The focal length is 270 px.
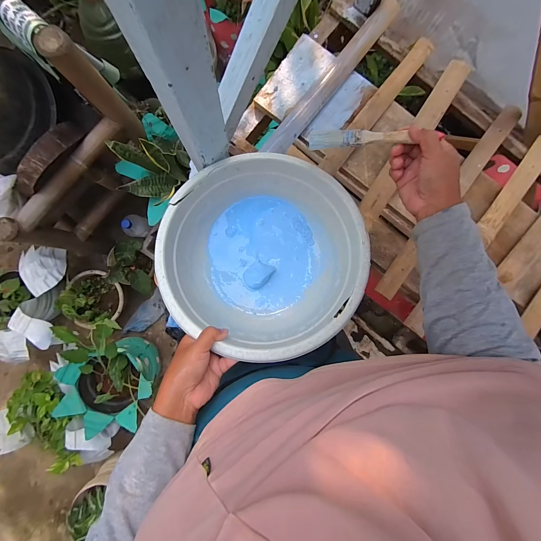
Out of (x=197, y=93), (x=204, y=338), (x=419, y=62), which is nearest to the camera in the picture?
(x=197, y=93)

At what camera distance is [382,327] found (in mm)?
1309

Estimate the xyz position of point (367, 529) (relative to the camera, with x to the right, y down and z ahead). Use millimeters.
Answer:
(51, 138, 151)

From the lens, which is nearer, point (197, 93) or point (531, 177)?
point (197, 93)

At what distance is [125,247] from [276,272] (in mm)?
749

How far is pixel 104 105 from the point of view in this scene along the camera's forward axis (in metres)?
0.689

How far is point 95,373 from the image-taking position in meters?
1.019

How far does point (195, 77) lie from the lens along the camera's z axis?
247 mm

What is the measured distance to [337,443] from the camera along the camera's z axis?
0.205 m

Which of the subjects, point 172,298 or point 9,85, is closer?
point 172,298

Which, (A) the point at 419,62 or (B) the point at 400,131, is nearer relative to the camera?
(B) the point at 400,131

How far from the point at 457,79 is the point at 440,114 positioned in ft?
0.295

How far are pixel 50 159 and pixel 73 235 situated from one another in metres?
0.444

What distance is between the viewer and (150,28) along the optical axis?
0.574ft

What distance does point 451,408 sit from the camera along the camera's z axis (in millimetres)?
233

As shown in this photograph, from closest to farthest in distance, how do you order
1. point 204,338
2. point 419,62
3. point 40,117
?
point 204,338 < point 419,62 < point 40,117

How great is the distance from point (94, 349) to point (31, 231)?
42.1cm

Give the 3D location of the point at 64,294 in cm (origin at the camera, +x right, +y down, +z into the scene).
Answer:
(-85.0, 9.6, 107.0)

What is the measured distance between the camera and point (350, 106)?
1.798ft

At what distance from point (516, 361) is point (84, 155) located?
3.424 ft

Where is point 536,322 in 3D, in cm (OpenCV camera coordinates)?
(51.2, 9.8, 54.1)

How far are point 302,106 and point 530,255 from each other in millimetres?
526

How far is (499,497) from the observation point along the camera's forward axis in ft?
0.523
